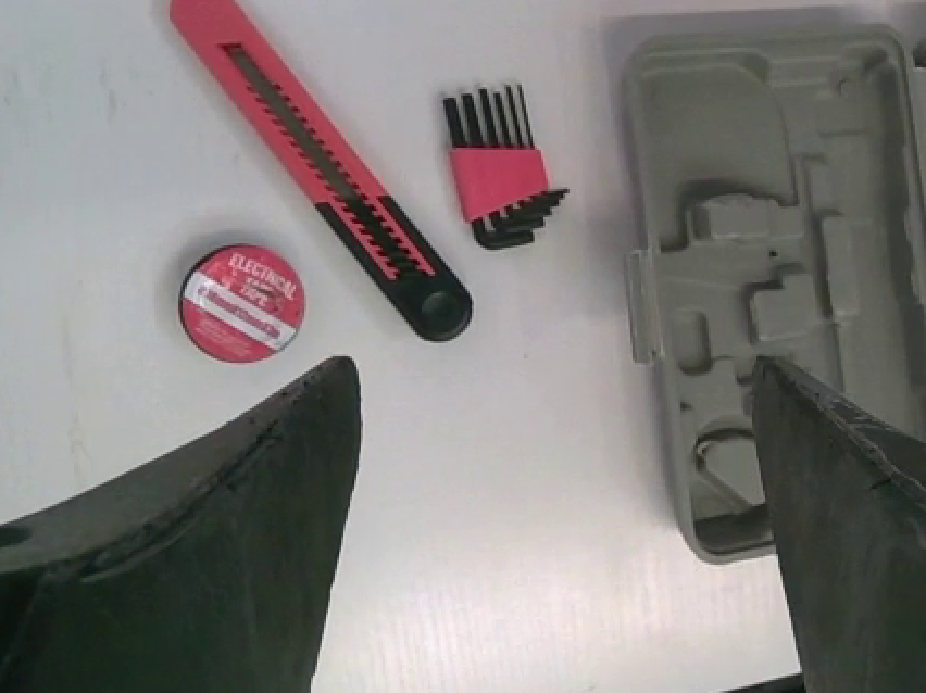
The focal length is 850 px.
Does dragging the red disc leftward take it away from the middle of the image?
yes

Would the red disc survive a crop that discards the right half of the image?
yes

